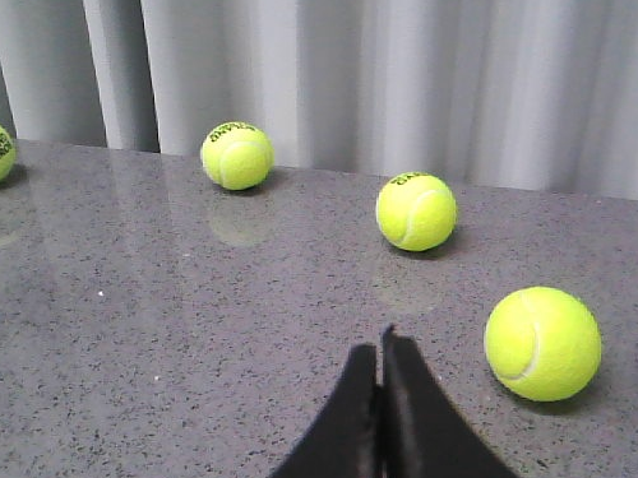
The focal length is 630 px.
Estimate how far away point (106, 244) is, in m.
0.528
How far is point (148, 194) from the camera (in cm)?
61.6
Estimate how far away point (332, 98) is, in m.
0.671
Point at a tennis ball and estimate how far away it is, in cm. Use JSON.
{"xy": [542, 338], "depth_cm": 35.1}
